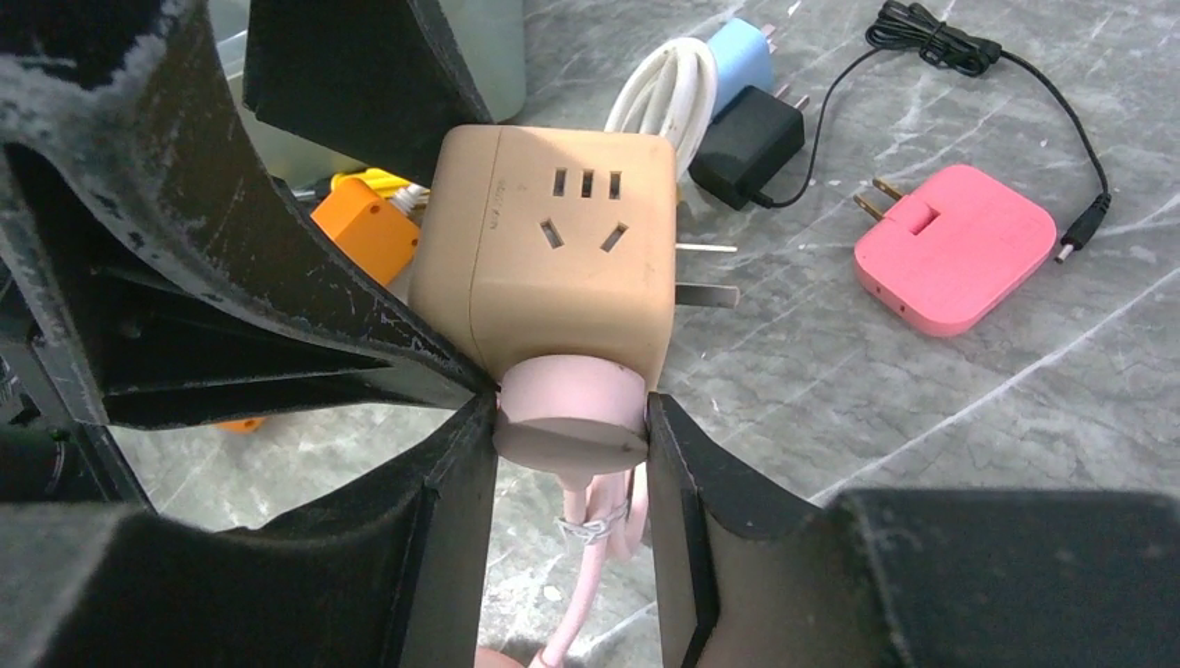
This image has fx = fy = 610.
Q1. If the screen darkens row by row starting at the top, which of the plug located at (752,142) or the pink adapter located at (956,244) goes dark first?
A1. the plug

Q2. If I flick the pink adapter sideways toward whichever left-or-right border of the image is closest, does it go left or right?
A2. right

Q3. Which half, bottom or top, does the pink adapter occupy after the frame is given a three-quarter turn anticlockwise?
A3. bottom

